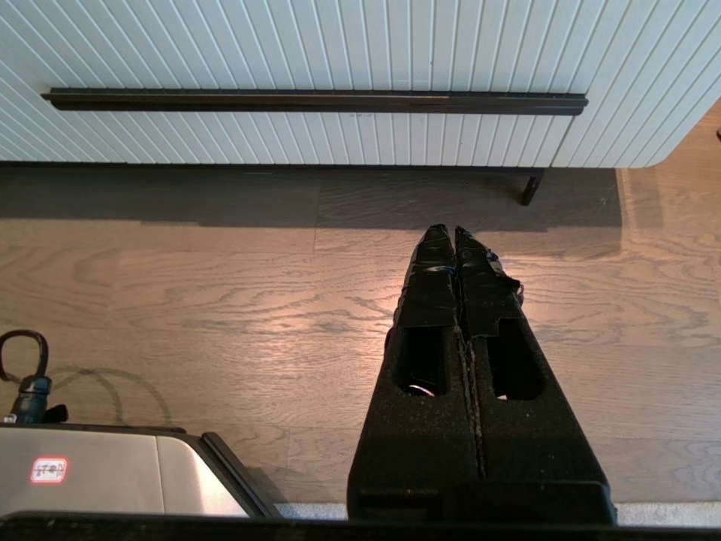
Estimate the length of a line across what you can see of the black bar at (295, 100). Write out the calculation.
True span: about 59.2 cm
Edges: (44, 98), (586, 104)
Span in the image = sqrt((586 - 44)^2 + (104 - 98)^2) = 542 px
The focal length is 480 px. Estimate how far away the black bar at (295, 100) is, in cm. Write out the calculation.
Distance from the camera = focal length * true span / span in the image = 480 * 59.2 / 542 = 52.4 cm
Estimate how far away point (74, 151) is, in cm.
64.8
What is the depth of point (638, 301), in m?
0.72
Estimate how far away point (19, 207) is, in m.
0.79
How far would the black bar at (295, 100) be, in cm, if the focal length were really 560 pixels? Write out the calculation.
Distance from the camera = focal length * true span / span in the image = 560 * 59.2 / 542 = 61.2 cm
